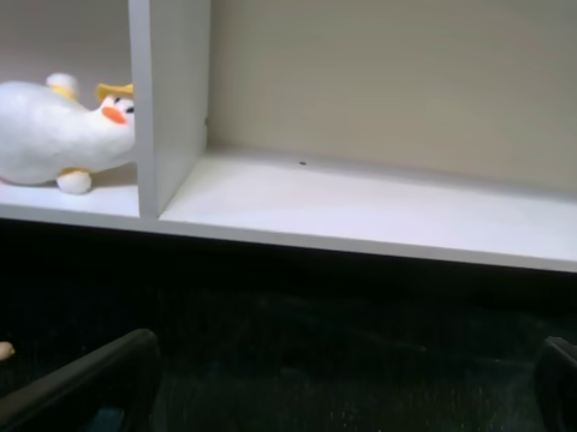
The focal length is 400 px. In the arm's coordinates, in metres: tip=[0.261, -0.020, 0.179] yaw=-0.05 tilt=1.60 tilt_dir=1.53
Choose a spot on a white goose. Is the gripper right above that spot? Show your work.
White goose: at (43, 130)
Spot straight below the gripper: below the picture
Offset right in the picture ≈ -0.217 m
Offset up in the picture ≈ 0.193 m
Picture right, in the arm's axes = (cos(yaw), sin(yaw)) = (cos(-0.05), sin(-0.05)) = (0.999, -0.050)
Picture up, in the arm's axes = (-sin(yaw), cos(yaw)) = (0.050, 0.999)
Move = offset right * picture right + offset up * picture up = -0.217 * (0.999, -0.050) + 0.193 * (0.050, 0.999) = (-0.207, 0.204) m
Goal = tip + move = (0.261, -0.020) + (-0.207, 0.204) = (0.054, 0.184) m
Distance to move = sqrt((-0.207)^2 + 0.204^2) = 0.291 m
Lined up (within 0.02 m)? 0.291 >= 0.02, so no
